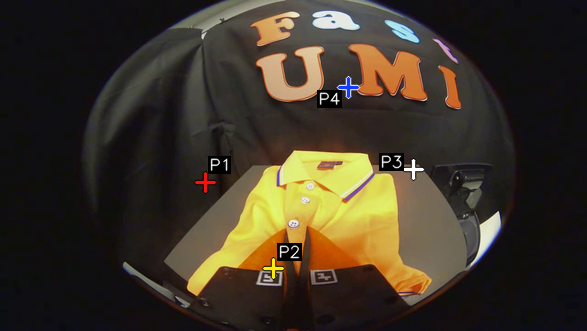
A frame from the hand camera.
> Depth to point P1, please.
About 26.9 inches.
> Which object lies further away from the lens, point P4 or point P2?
Point P4.
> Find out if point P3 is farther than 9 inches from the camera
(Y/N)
Y.
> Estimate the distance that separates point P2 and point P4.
About 29.1 inches.
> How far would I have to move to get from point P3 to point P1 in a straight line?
About 33.8 inches.
